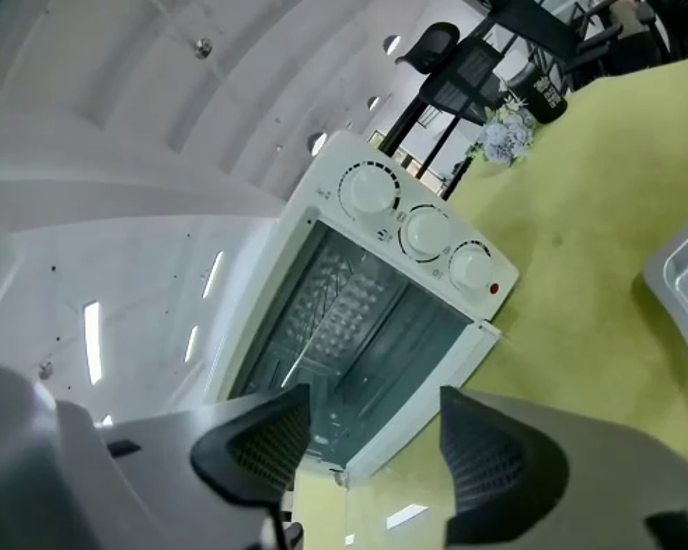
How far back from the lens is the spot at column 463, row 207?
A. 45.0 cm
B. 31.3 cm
A.

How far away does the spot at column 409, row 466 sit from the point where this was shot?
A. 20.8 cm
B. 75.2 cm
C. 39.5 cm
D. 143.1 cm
A.

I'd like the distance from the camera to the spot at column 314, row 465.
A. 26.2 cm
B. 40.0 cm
A.

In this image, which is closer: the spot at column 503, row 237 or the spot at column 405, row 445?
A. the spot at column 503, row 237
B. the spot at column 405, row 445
B.

